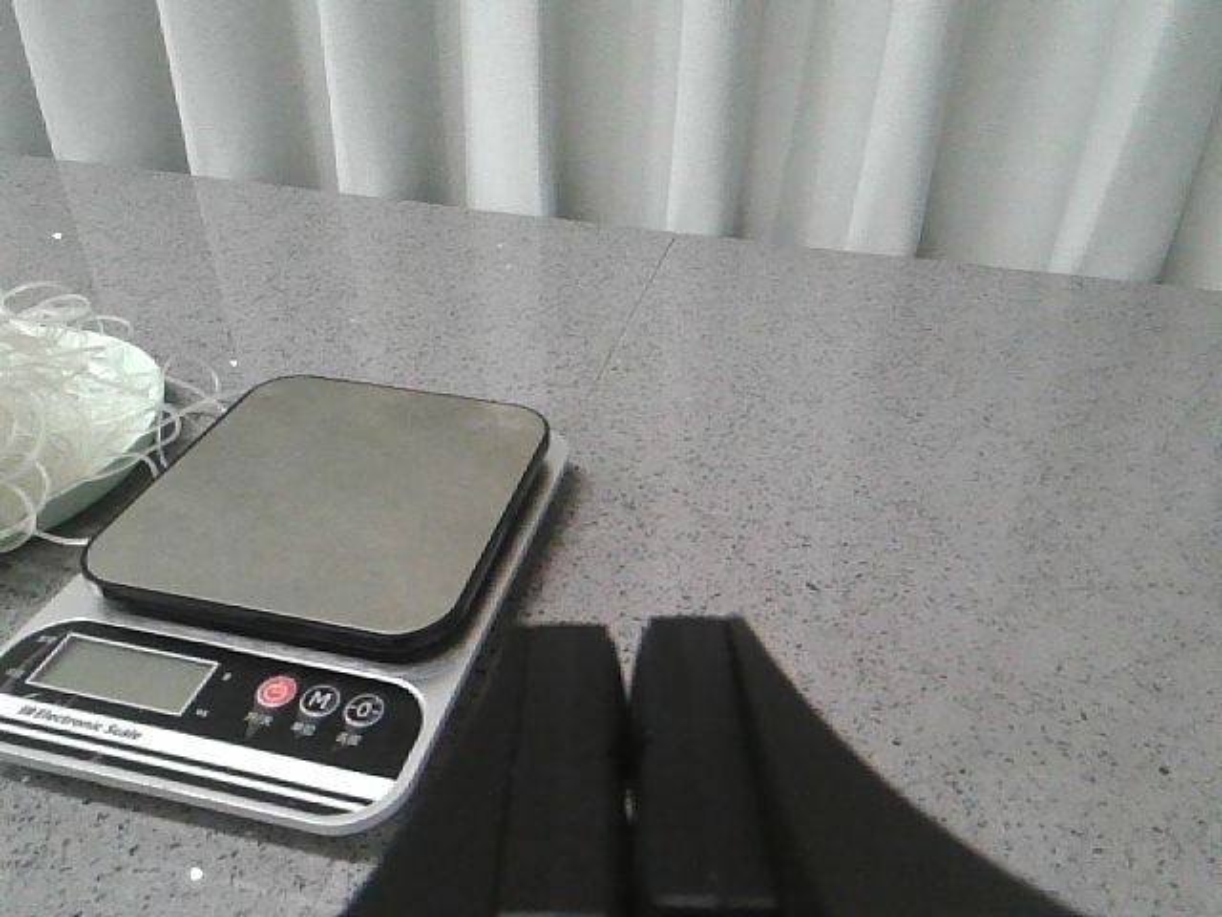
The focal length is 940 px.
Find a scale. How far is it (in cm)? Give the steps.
Location: (260, 648)
Edges: (90, 543), (486, 636)
Apparent span = √((486 − 90)² + (636 − 543)²) = 407 px
True span ≈ 14.3 cm
Depth = focal length × true span ÷ apparent span = 940 × 14.3 ÷ 407 = 33.0 cm
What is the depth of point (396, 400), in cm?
41.3
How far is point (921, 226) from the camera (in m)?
0.673
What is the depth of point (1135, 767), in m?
0.309
